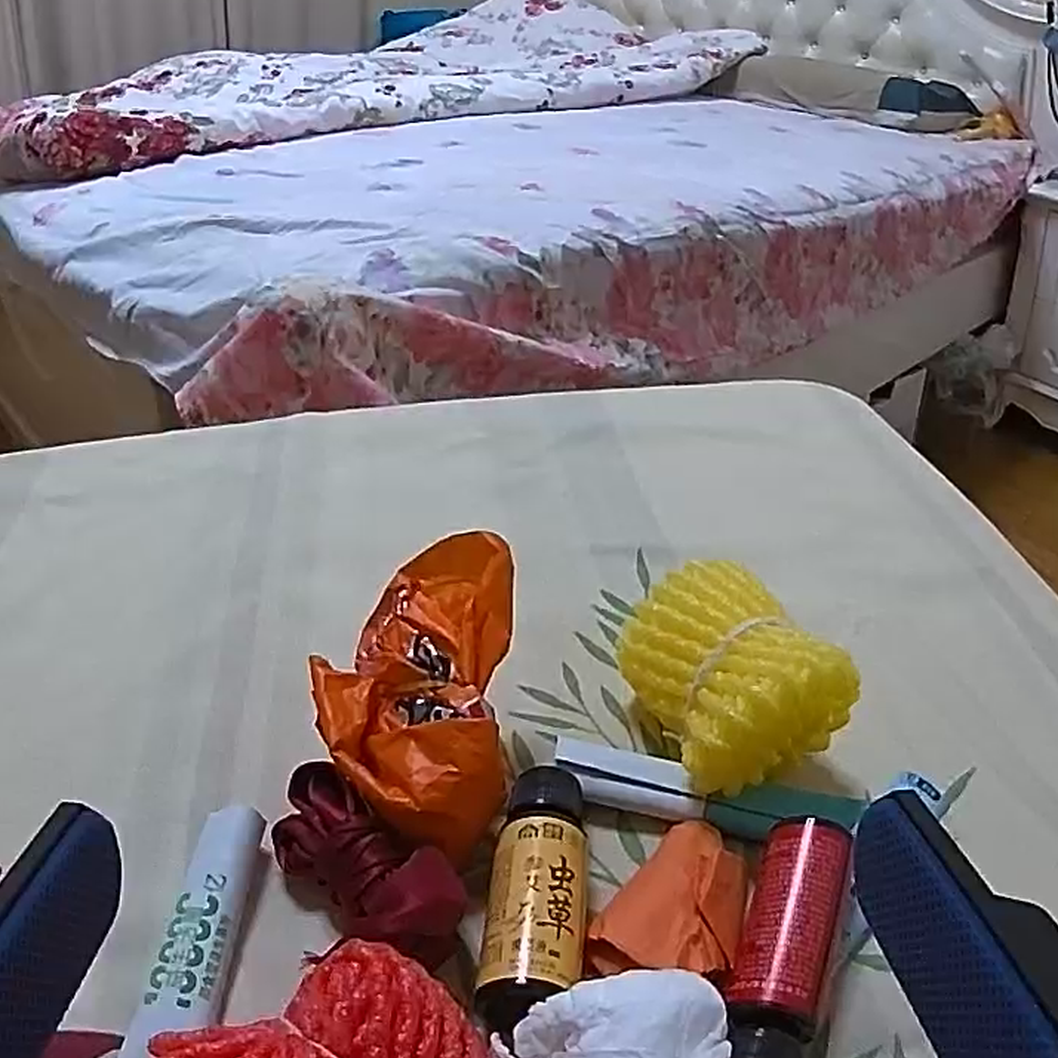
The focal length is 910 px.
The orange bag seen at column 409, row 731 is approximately 47 mm in width.
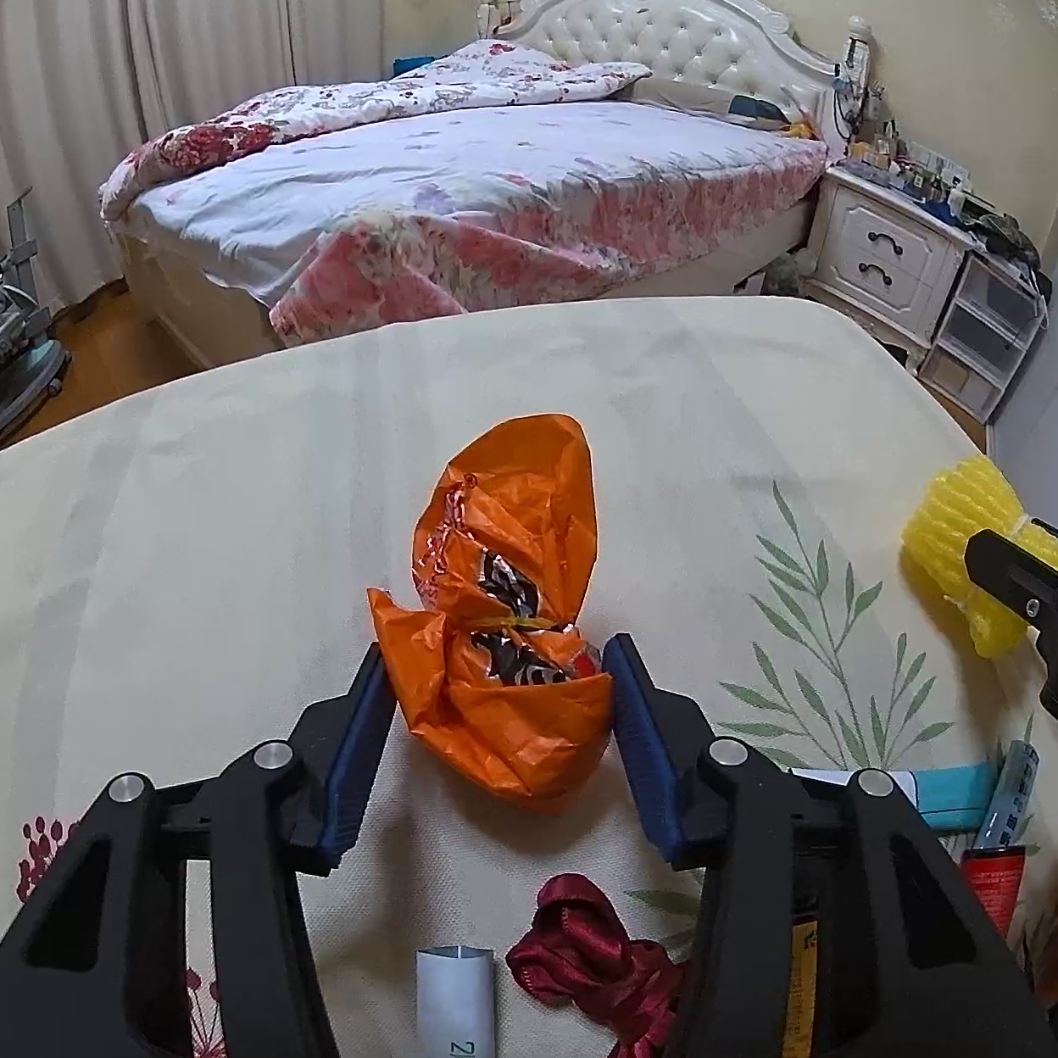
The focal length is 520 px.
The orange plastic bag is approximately 45 mm in width.
